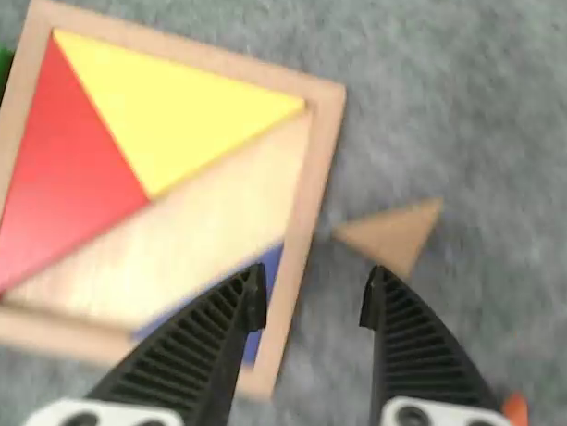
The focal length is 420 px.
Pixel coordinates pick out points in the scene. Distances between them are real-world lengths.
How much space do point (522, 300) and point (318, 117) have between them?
117mm

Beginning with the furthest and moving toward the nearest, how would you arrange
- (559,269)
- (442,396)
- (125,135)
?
(559,269)
(125,135)
(442,396)

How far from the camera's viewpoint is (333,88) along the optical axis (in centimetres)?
16.4

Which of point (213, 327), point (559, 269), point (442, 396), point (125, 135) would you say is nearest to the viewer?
point (442, 396)

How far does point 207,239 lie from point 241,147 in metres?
0.039

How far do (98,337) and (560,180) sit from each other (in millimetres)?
200

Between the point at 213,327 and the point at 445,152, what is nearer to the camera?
the point at 213,327

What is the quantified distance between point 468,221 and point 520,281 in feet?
0.114

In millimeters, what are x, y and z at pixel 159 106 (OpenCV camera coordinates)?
(-47, -40, 159)

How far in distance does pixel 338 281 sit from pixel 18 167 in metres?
0.128

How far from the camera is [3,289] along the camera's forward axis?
155 millimetres

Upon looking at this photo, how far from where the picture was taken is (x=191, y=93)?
6.32 inches

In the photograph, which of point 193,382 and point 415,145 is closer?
point 193,382

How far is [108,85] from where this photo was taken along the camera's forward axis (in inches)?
6.21

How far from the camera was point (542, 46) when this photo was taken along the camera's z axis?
179 millimetres

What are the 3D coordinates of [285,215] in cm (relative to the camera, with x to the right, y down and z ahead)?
(0.1, 0.1, 16.4)

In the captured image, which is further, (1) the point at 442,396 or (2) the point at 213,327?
(2) the point at 213,327

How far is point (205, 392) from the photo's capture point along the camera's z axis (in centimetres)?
8.2

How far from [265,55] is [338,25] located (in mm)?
33

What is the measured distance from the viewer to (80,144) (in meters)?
0.155

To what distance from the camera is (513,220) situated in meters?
0.177

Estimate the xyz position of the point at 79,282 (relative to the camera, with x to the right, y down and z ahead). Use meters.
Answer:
(-0.078, 0.027, 0.162)

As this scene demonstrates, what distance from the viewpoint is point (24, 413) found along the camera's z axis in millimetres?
163
